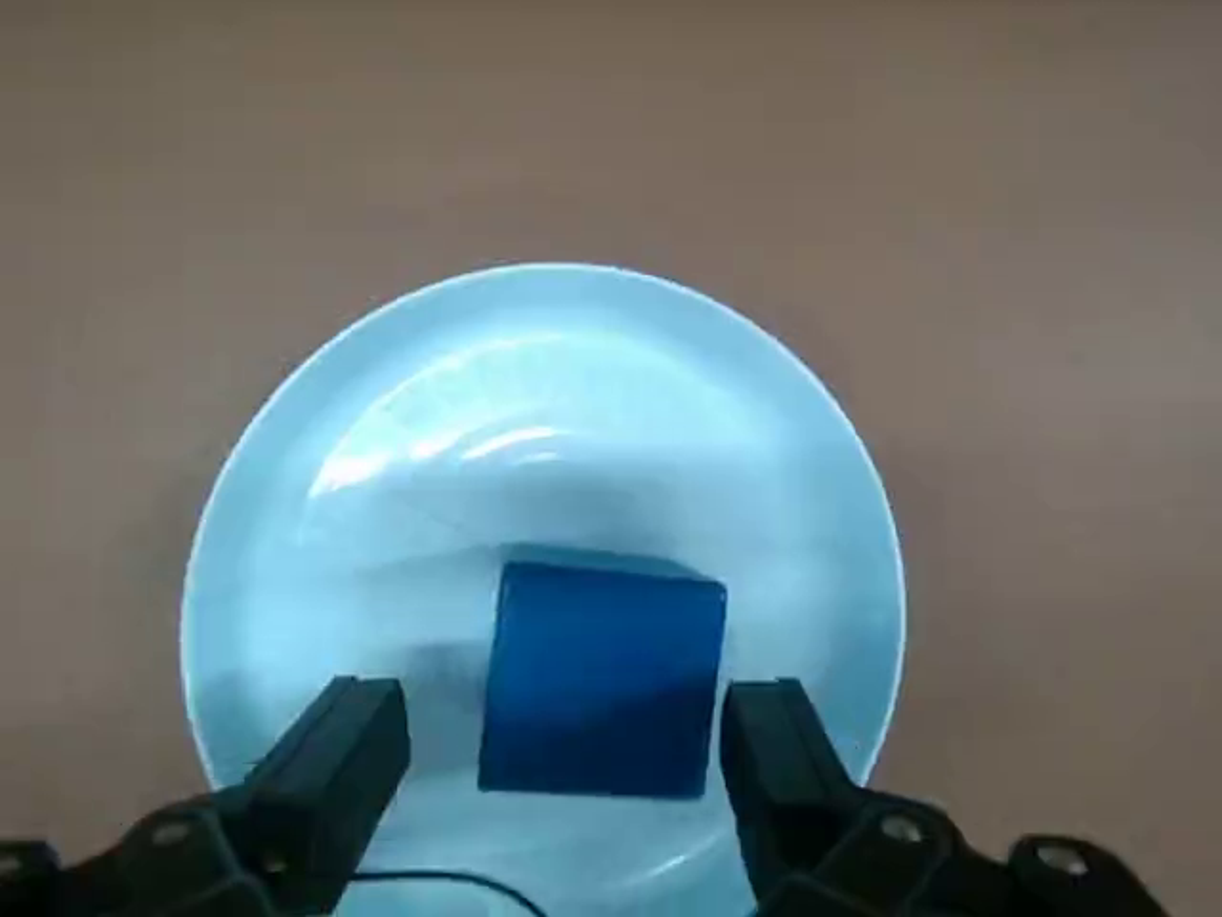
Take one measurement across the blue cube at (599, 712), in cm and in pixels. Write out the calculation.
Real size ≈ 5.0 cm
Endpoints: (593, 795), (612, 569)
Size in pixels = sqrt((612 - 593)^2 + (795 - 569)^2) = 227 px
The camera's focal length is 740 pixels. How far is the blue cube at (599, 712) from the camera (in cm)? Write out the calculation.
Distance = focal length * real size / size in pixels = 740 * 5.0 / 227 = 16.3 cm
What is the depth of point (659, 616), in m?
0.162
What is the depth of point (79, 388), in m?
0.189
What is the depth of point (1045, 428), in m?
0.238
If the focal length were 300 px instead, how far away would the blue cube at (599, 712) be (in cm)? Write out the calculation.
Distance = focal length * real size / size in pixels = 300 * 5.0 / 227 = 6.6 cm
